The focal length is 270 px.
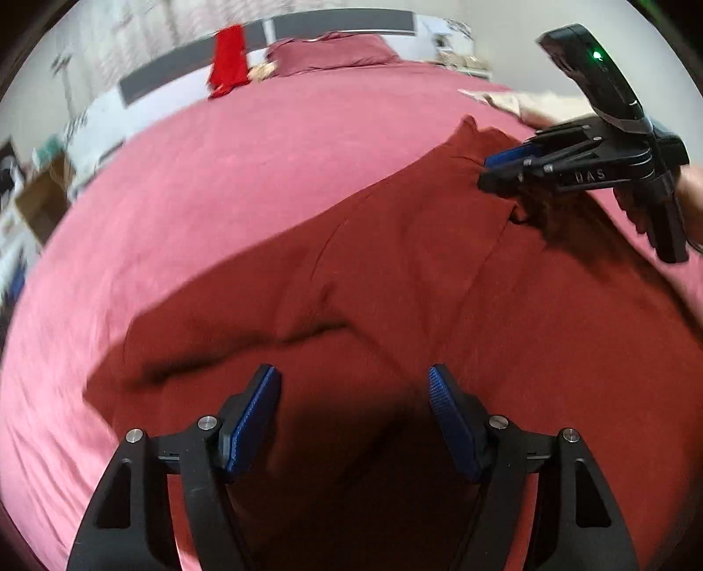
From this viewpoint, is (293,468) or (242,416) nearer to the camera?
(242,416)

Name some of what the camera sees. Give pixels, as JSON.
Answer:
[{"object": "bright red cloth", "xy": [229, 61]}, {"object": "pink pillow", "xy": [333, 50]}, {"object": "dark red garment", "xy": [395, 272]}, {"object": "pink bedspread", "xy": [263, 167]}]

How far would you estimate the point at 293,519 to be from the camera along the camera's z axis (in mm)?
95

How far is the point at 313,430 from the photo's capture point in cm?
11.6

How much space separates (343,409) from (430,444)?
0.046 m

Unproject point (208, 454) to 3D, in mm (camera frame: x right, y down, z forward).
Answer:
(-40, 45, 60)

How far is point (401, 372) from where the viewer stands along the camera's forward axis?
12.8 cm

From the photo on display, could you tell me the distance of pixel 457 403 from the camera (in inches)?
3.40

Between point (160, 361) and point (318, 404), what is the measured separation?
9.7 centimetres

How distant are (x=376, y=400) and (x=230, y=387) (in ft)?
0.249

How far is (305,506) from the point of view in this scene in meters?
0.098

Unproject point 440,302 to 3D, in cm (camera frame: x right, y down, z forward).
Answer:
(4.9, 0.3, 14.3)

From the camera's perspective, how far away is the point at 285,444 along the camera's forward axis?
113 mm

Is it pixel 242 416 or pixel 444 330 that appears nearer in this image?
pixel 242 416

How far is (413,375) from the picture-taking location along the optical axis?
0.416 ft

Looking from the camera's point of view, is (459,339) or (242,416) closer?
(242,416)

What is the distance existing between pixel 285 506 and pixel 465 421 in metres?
0.093

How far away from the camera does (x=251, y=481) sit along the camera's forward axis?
104 mm
